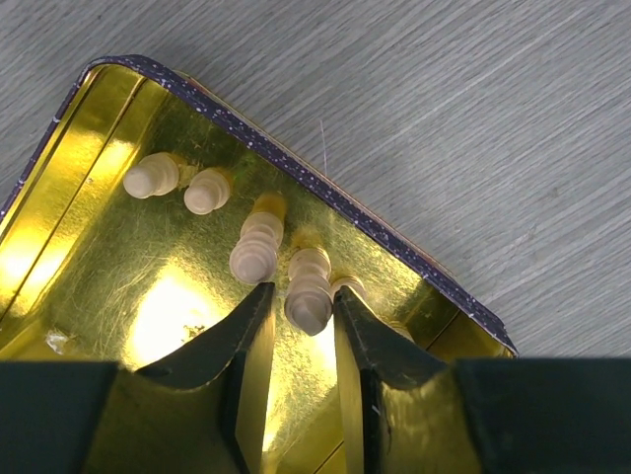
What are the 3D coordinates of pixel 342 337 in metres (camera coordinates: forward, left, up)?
(0.104, -0.007, -0.024)

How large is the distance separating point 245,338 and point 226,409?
31mm

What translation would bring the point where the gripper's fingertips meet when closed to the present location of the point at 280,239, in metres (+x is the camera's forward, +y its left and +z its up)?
(0.025, 0.009, 0.019)

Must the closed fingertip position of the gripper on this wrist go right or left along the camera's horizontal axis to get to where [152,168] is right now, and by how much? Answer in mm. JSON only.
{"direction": "left", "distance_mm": 56}

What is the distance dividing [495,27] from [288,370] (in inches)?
6.89

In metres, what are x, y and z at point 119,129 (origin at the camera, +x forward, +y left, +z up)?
(0.171, 0.079, 0.043)

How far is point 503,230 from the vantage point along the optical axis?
0.634 feet

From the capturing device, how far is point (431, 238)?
0.633 feet

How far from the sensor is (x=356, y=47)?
0.558 ft

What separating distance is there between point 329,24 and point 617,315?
0.191 m

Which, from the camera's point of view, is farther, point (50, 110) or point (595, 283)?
point (595, 283)

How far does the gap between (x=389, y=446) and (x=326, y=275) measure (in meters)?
0.112

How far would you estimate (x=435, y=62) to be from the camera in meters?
0.173

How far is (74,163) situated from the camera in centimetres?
16.8

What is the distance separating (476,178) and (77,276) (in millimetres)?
182

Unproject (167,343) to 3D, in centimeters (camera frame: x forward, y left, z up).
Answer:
(20.1, 7.1, -5.0)

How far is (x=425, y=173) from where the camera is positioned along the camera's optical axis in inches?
7.27

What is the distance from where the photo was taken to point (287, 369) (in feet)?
0.680

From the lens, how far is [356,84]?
17.4cm

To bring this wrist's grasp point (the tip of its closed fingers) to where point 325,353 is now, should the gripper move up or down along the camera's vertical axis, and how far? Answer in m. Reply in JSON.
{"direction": "down", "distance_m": 0.036}

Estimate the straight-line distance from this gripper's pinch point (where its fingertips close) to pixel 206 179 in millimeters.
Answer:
58

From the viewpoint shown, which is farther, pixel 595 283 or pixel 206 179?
pixel 595 283

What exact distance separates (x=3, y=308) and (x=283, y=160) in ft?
0.502

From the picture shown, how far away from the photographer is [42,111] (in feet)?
0.563

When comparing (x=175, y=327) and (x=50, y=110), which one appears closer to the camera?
(x=50, y=110)
